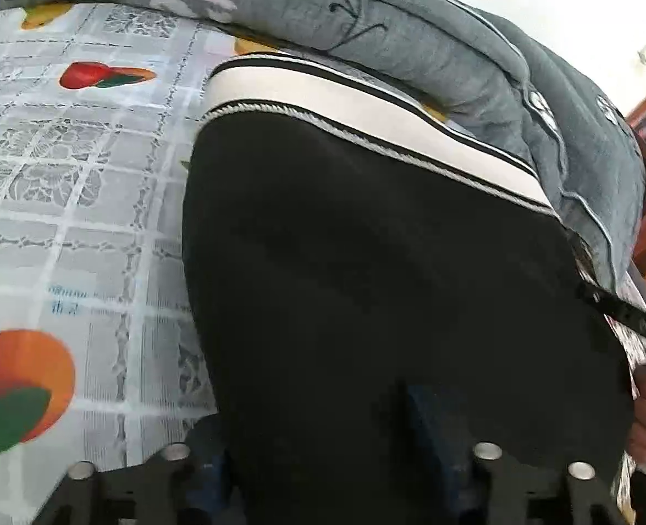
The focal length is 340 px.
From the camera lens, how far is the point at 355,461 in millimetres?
81

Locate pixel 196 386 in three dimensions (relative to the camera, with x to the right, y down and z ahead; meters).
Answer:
(-0.044, 0.041, 0.105)

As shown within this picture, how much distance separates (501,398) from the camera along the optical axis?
127 mm

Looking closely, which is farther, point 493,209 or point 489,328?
point 493,209

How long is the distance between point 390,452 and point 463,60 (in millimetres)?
427

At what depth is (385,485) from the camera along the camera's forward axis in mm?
78

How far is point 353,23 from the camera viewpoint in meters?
0.289

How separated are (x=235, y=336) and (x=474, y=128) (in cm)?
46.4

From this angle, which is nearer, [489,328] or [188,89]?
[489,328]

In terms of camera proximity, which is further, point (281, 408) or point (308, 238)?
point (308, 238)

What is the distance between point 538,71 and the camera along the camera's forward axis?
0.458 m

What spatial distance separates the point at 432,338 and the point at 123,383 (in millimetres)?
115

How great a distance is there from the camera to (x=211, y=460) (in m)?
0.072

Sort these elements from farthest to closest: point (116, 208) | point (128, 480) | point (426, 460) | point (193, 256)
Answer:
point (116, 208), point (193, 256), point (426, 460), point (128, 480)

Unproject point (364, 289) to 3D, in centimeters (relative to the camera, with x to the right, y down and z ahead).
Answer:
(1.5, 1.0, 11.9)

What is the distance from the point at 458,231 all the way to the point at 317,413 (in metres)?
0.121

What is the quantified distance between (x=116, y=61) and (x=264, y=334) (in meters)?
0.274

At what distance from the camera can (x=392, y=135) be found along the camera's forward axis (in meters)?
0.172

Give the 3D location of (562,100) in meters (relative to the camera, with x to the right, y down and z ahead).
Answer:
(0.425, -0.308, 0.448)

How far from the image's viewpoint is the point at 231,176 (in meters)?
0.114

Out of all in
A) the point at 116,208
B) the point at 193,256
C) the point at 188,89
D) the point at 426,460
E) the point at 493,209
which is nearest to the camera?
the point at 426,460

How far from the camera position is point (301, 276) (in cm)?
10.8

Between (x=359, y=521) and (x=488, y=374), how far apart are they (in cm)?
9.0
